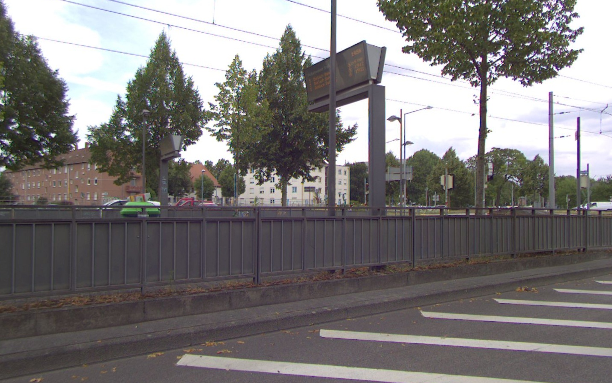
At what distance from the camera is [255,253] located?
17.5 ft

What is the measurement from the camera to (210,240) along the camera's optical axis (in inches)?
195

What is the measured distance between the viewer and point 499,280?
280 inches

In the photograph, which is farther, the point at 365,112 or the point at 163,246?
the point at 365,112

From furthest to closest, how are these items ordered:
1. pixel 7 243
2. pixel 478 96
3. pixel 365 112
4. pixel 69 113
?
1. pixel 69 113
2. pixel 478 96
3. pixel 365 112
4. pixel 7 243

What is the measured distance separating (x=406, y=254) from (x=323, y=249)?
5.49ft

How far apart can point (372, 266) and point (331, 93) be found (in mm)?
2596

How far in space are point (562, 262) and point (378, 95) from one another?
18.0ft

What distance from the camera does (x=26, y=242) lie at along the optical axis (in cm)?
388

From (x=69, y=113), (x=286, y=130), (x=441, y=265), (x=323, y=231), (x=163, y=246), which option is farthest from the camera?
(x=286, y=130)

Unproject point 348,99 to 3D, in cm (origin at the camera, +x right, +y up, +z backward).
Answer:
(71, 151, -731)

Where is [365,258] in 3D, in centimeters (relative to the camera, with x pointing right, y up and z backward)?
(87, -96, -636)

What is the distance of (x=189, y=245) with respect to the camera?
189 inches

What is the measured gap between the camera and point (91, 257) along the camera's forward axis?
13.8 feet

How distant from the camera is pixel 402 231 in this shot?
6901 mm

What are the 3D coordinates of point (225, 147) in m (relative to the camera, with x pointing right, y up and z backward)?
(-5.94, 3.07, -30.66)

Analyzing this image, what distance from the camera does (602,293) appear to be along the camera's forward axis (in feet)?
22.7

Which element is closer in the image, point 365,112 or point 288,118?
point 365,112

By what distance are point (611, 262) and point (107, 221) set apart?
9.97m

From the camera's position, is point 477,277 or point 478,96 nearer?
point 477,277

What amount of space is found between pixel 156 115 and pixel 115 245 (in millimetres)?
24424

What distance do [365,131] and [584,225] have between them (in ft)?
22.6

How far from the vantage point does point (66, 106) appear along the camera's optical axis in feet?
81.3
